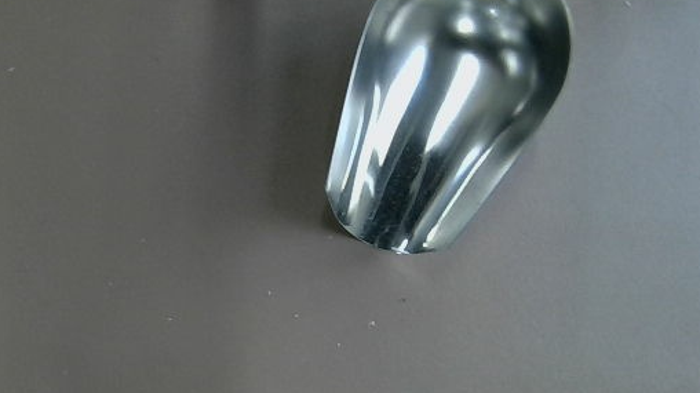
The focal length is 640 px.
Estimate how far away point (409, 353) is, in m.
0.336
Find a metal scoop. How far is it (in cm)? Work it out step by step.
Pixel: (445, 101)
Endpoints: (354, 65), (546, 114)
Span in the image = sqrt((546 - 354)^2 + (114 - 65)^2) = 198 px
Actual span ≈ 9.4 cm
Distance = focal length * actual span / span in the image = 640 * 9.4 / 198 = 30.4 cm
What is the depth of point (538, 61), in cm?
30.3
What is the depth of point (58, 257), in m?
0.337
